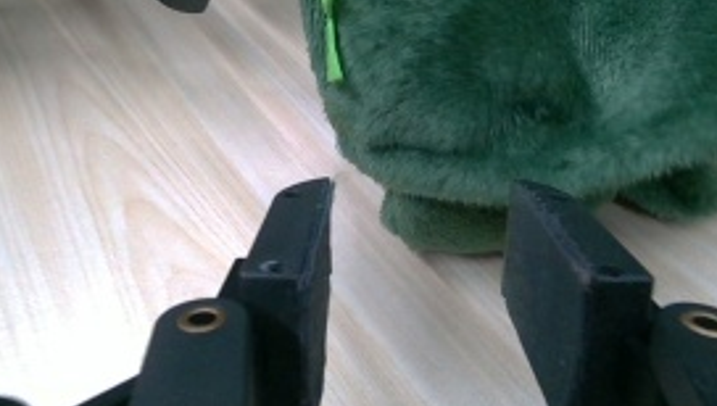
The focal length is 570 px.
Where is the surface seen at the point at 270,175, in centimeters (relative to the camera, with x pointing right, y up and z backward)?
(-3.2, 1.0, -20.9)

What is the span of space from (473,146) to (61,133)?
177mm

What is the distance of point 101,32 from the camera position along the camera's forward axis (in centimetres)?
26.9

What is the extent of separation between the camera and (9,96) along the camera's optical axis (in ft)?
0.826

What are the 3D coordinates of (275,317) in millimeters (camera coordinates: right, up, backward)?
(-11, -15, -73)

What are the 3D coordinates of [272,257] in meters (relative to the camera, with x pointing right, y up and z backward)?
(-0.011, -0.007, -0.077)

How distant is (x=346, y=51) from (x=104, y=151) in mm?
129

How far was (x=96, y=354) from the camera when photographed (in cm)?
17.9

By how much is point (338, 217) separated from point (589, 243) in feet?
0.401

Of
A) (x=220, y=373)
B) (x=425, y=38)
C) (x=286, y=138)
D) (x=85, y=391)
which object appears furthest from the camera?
(x=286, y=138)

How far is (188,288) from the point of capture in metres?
0.187

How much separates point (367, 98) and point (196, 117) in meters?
0.110

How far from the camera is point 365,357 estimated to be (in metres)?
0.167

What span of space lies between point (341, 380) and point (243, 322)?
0.337 feet

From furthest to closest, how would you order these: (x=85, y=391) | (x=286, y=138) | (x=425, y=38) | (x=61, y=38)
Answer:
(x=61, y=38) > (x=286, y=138) > (x=85, y=391) > (x=425, y=38)

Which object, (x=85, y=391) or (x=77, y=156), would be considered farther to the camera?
(x=77, y=156)

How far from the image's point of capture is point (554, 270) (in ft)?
0.267

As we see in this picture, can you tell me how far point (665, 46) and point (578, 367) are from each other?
91mm

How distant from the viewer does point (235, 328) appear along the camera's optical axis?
0.068m

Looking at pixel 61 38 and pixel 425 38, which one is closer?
pixel 425 38

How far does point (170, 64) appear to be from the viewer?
0.250 m

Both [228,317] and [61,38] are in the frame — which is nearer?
[228,317]

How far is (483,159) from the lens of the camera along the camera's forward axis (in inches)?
5.67
